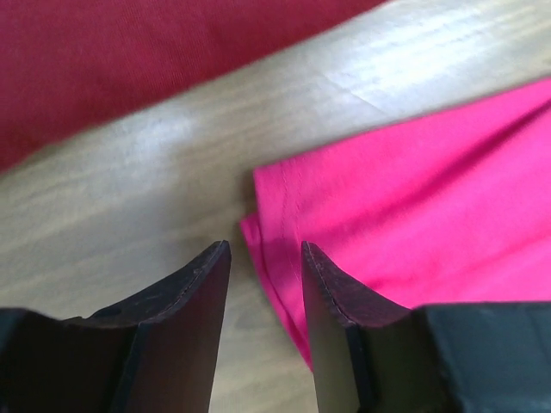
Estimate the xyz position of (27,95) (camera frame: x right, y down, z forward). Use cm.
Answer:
(-7.1, -3.3, 9.5)

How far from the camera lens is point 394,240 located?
0.17 meters

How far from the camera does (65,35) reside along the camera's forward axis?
0.304ft

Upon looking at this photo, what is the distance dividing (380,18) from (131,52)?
10.5cm

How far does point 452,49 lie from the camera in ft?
0.50

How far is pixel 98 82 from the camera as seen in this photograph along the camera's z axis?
0.10m

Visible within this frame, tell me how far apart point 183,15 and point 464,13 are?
0.12 metres

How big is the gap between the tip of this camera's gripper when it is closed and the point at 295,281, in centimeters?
3.1

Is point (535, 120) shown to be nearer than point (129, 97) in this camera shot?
No

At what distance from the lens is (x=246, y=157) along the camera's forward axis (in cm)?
15.0

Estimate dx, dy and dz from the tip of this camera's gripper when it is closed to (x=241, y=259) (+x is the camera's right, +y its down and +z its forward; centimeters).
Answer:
(-1.2, 0.7, 1.4)

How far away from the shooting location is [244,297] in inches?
6.66

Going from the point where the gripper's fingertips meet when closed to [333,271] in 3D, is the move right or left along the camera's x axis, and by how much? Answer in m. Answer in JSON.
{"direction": "right", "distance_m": 0.023}

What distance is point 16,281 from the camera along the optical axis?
0.15 meters

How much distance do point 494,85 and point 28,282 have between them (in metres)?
0.23

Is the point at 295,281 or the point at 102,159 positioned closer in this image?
the point at 102,159

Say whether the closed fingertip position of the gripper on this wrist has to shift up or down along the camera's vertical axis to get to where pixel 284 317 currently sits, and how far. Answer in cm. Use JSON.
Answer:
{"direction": "down", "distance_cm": 3.9}

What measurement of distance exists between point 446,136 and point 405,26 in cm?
5.4

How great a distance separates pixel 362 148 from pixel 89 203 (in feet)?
0.40

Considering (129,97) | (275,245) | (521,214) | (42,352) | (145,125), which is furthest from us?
(521,214)

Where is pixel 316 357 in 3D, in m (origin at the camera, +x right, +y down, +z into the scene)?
(0.011, 0.042, 0.097)

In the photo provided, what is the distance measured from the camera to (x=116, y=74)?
0.331 feet

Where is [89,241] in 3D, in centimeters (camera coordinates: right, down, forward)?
(-8.4, 1.3, 14.9)

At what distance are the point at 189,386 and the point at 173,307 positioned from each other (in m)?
0.02

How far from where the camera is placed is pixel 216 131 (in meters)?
0.14

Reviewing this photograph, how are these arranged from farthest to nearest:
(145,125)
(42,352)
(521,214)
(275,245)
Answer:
1. (521,214)
2. (275,245)
3. (145,125)
4. (42,352)

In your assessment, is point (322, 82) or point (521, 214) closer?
point (322, 82)
